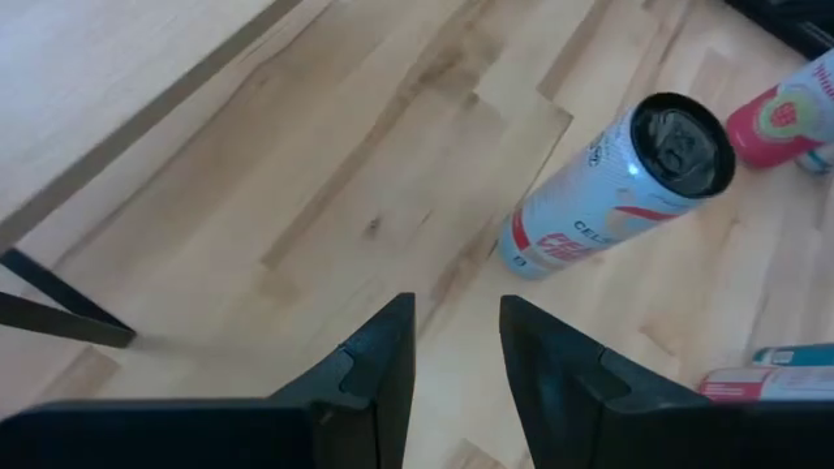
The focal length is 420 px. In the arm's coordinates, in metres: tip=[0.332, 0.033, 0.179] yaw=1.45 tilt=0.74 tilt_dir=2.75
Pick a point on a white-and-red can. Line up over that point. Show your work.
White-and-red can: pixel (613, 189)
Where the gripper would land: (370, 365)
Offset right in the picture ≈ 0.096 m
Offset up in the picture ≈ 0.072 m
Picture right, in the arm's axes = (cos(yaw), sin(yaw)) = (cos(1.45), sin(1.45)) = (0.121, 0.993)
Picture up, in the arm's axes = (-sin(yaw), cos(yaw)) = (-0.993, 0.121)
Move = offset right * picture right + offset up * picture up = 0.096 * (0.121, 0.993) + 0.072 * (-0.993, 0.121) = (-0.060, 0.104) m
Goal = tip + move = (0.332, 0.033) + (-0.060, 0.104) = (0.272, 0.137) m
Distance to move = sqrt((-0.060)^2 + 0.104^2) = 0.120 m
Already lined up (within 0.02 m)? 0.120 >= 0.02, so no
